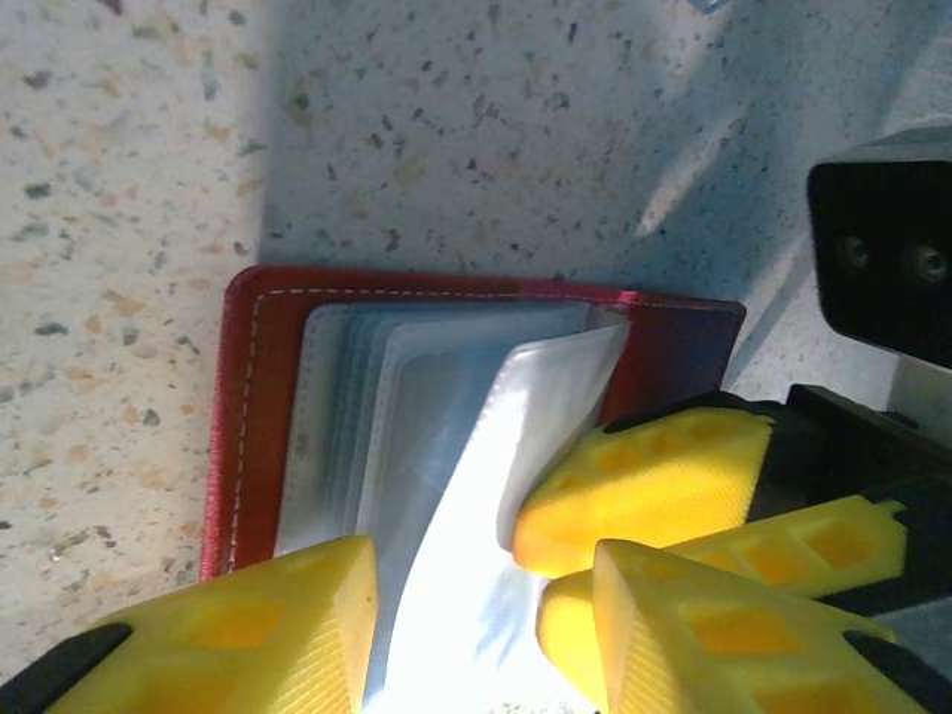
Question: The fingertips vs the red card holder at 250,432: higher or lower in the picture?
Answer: lower

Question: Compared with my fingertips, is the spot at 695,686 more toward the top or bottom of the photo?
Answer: bottom

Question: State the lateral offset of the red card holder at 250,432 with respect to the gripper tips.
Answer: 3.5 centimetres to the left

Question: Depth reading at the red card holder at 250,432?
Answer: around 8.7 centimetres

